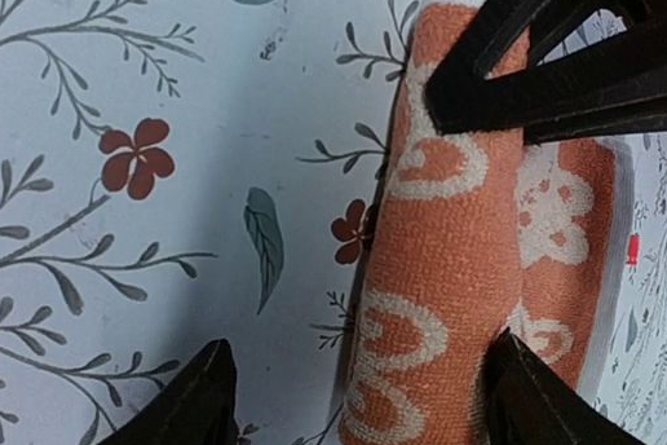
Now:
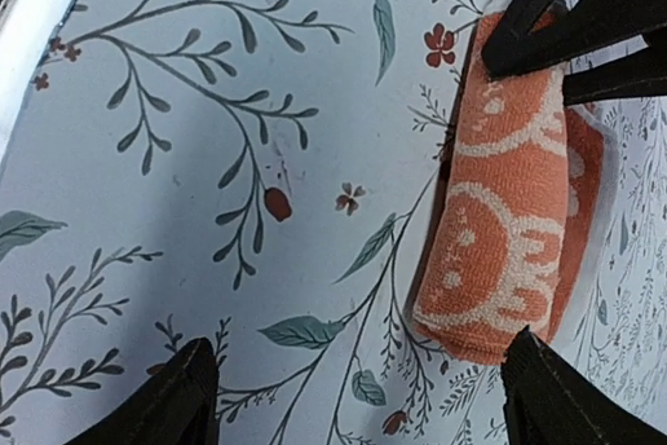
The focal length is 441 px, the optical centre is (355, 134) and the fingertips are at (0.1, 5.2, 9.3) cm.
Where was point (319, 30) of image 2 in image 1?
[165, 266]
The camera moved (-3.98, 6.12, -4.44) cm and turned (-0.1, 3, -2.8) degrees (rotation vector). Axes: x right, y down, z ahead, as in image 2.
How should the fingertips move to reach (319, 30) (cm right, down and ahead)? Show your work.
Match in image 1: (165, 266)
Lens distortion: significant, but it mostly cancels in the depth
Corrected for the turn = (165, 266) rotated by (0.1, -3, 2.8) degrees = (131, 258)
Shift in y = 258 − 30 = 228 px
Pixels from centre = 258 − 134 = 124 px
Depth = (focal length × move down − pixels from centre × move ahead) ÷ shift = (441 × 6.12 − 124 × (-4.44)) ÷ 228 = (2698.92 − (-550.56)) ÷ 228 = 3249.48 ÷ 228 = 14.3 cm
Right of the camera = (x − centre x) × depth ÷ focal length = (319 − 355) × 14.3 ÷ 441 = -1.2 cm
Down from the camera = (y − centre y) × depth ÷ focal length = (30 − 134) × 14.3 ÷ 441 = -3.4 cm
Offset = (right, down, depth) − fingertips = (-1.2, -3.4, 14.3) − (0.1, 5.2, 9.3) = (-1.3, -8.6, 5.0) cm
Between the fingers? no
